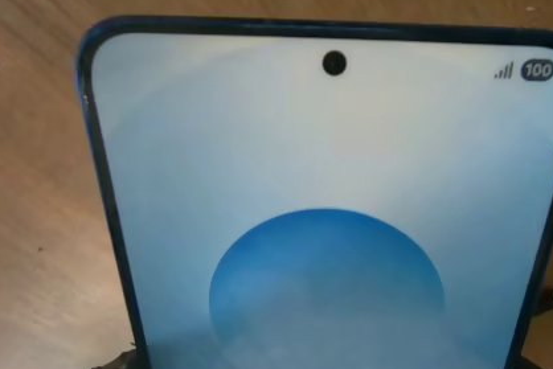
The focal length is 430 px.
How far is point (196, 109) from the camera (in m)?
0.063
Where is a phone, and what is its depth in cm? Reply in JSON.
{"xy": [336, 159], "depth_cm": 6.6}
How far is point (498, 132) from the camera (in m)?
0.063
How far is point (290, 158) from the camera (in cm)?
6.6
